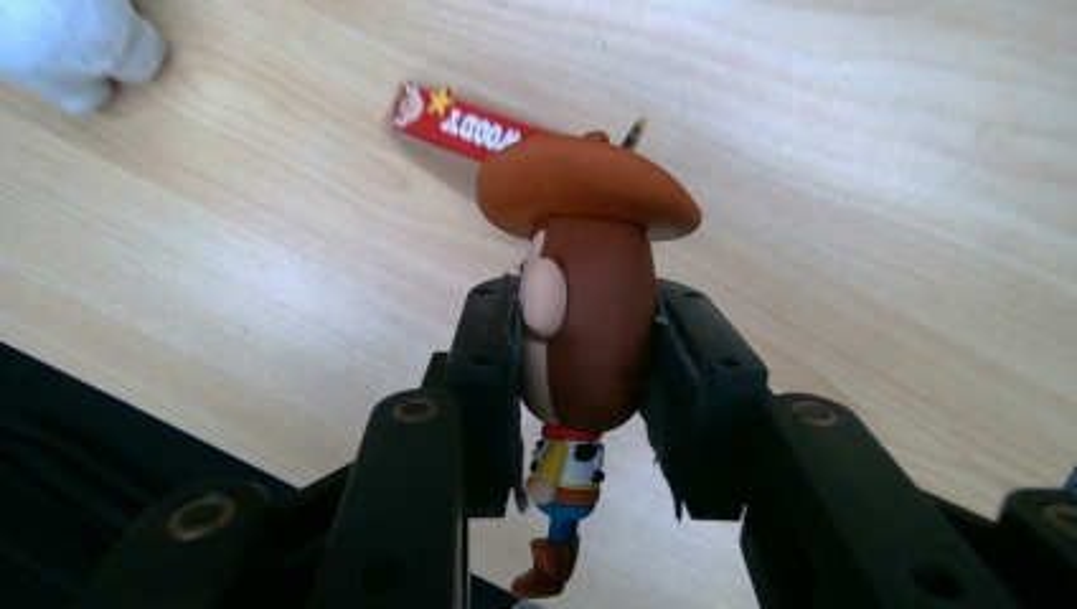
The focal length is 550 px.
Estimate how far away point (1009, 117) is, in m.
0.20
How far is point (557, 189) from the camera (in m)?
0.09
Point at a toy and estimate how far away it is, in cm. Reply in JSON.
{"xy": [570, 191], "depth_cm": 9.1}
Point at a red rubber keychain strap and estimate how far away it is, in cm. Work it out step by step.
Position in the image: (435, 117)
Edges: (456, 150), (473, 105)
Size in the image = sqrt((473 - 456)**2 + (150 - 105)**2) = 48 px
Physical size ~ 1.8 cm
Distance from the camera = focal length * physical size / size in the image = 550 * 1.8 / 48 = 20.6 cm
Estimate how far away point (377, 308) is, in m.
0.22
